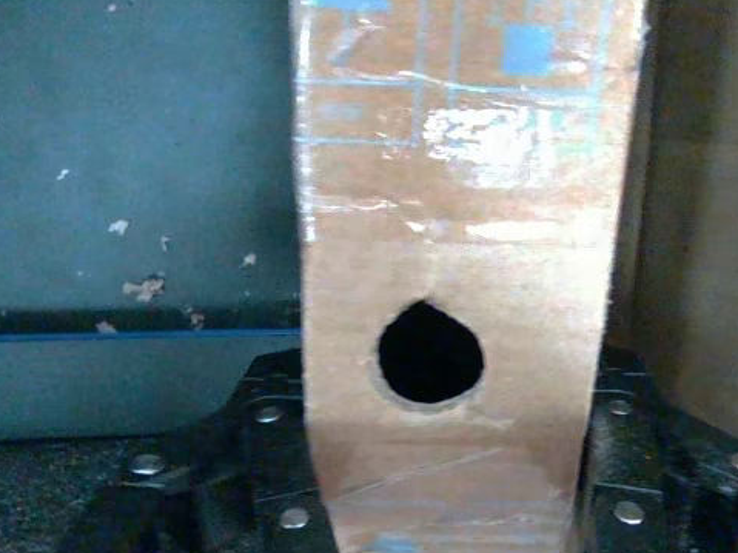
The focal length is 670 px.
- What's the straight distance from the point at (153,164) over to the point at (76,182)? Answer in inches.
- 1.2 inches
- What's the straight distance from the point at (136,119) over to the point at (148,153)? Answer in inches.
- 0.5 inches
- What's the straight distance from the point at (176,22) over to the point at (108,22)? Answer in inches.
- 0.9 inches
